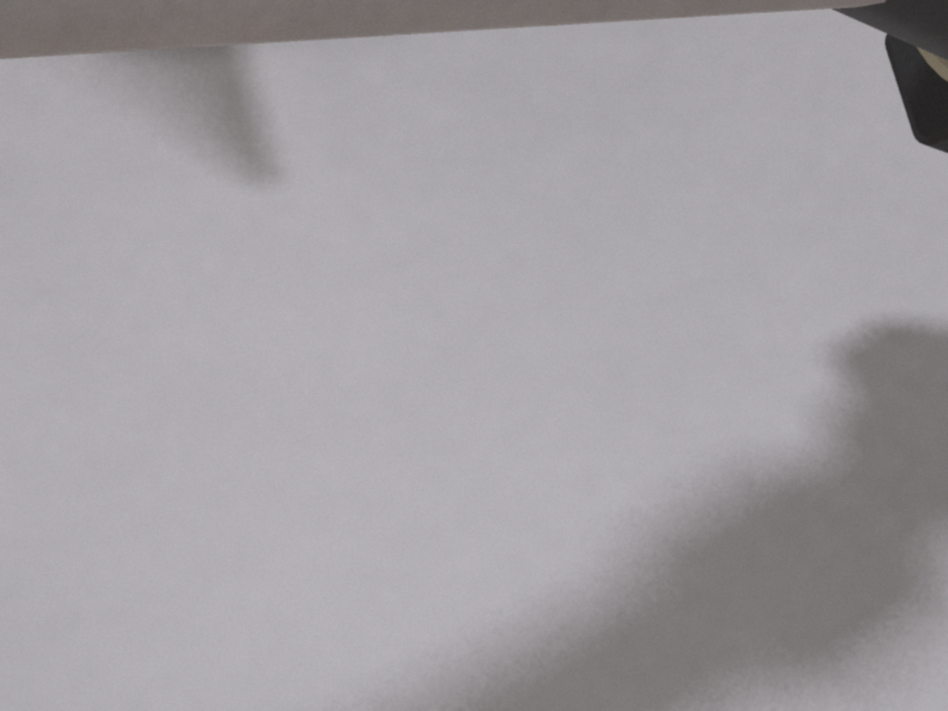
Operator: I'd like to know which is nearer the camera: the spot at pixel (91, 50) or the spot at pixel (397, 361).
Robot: The spot at pixel (91, 50).
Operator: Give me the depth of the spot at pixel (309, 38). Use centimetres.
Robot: 28 cm.
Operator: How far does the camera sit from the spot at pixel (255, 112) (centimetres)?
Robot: 75 cm.
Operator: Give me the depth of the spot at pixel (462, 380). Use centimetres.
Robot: 60 cm.
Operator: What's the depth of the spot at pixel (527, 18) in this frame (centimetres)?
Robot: 30 cm.
